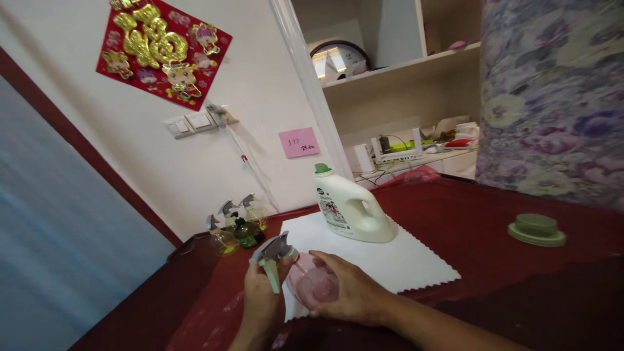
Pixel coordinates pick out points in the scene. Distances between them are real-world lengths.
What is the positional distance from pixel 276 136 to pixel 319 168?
30.6 centimetres

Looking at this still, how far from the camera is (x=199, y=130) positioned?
0.579 m

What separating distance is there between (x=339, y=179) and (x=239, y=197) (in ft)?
1.547

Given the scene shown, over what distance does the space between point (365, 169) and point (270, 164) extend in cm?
43.8

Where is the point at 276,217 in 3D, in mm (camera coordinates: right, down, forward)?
(-135, 256, 693)

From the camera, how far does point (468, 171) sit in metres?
0.758

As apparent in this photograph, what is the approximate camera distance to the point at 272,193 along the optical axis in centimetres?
67.9

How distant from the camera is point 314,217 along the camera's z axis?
0.602m

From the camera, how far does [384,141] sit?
930 mm

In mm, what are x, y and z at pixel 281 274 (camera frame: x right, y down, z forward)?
(-37, 196, 228)

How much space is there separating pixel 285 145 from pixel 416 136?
578 mm

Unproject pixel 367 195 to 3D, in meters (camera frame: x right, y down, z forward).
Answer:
(0.145, 0.065, 0.365)

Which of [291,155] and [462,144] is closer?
[291,155]

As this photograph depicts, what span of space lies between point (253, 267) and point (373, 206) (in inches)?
11.35

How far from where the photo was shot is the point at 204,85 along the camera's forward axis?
1.736 ft

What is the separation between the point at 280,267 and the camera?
9.01 inches

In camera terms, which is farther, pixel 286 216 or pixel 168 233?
pixel 168 233

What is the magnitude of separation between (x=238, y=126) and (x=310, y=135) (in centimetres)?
27.4

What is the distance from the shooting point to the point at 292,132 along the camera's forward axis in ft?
1.975

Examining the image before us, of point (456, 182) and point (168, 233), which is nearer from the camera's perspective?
point (456, 182)

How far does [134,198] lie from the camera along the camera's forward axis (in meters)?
0.674
